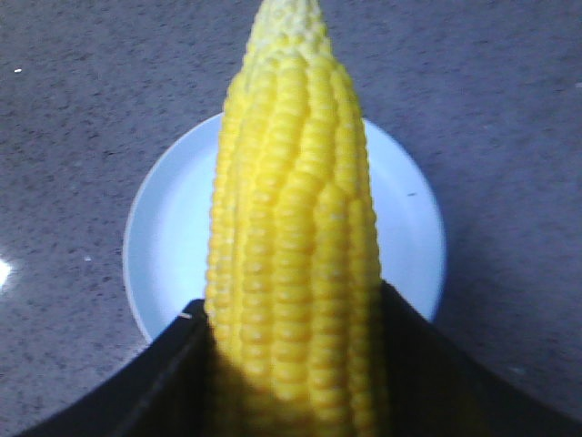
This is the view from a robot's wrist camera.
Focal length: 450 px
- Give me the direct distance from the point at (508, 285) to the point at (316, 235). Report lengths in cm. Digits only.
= 19.9
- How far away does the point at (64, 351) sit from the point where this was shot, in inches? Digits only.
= 10.8
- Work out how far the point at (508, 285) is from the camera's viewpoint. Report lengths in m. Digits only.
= 0.249
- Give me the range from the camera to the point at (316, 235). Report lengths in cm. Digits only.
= 9.2
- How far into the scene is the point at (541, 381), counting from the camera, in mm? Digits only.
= 230
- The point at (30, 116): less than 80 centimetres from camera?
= yes
